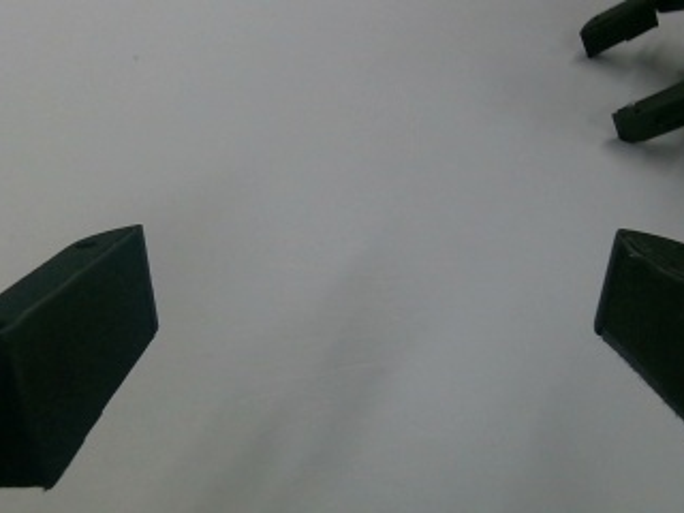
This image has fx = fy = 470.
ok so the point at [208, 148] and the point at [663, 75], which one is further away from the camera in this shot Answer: The point at [663, 75]
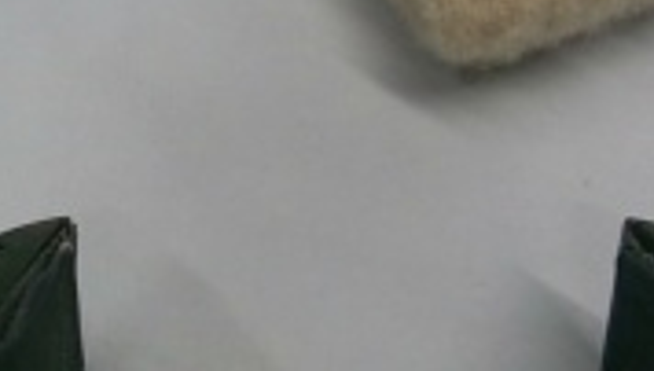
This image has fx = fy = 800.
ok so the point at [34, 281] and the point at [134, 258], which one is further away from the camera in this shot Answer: The point at [134, 258]
